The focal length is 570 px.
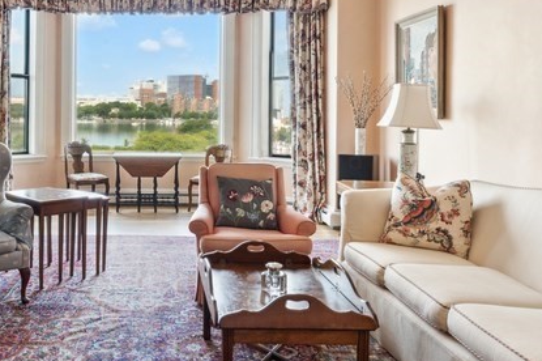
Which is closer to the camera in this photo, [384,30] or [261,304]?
[261,304]

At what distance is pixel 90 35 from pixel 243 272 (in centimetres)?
504

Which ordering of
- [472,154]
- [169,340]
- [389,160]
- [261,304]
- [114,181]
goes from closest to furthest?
[261,304] < [169,340] < [472,154] < [389,160] < [114,181]

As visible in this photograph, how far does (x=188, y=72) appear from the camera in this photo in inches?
286

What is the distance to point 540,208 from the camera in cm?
322

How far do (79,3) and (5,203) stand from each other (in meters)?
3.47

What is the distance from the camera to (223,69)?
706 centimetres

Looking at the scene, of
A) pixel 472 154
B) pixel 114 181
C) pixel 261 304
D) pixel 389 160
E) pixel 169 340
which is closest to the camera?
pixel 261 304

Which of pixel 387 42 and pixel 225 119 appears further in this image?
pixel 225 119

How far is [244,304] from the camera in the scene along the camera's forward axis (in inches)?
99.1

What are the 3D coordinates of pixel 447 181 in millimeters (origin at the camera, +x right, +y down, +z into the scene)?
(1265, -29, 4738)

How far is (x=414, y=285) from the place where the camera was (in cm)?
288

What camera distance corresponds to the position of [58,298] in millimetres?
3474

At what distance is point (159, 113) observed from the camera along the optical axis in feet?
24.0

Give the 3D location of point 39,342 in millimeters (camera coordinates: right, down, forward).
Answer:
(-1201, 833, 2843)

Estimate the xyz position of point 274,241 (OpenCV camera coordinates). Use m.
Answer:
(-0.01, 0.36, 3.63)

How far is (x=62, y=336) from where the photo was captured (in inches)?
115

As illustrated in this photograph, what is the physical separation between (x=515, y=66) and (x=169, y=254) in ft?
9.19

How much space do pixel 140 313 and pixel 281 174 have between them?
150cm

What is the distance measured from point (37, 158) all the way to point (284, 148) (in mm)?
3015

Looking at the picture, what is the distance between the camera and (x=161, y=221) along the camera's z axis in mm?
6189

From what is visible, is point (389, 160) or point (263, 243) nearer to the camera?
point (263, 243)

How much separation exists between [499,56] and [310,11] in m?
2.59
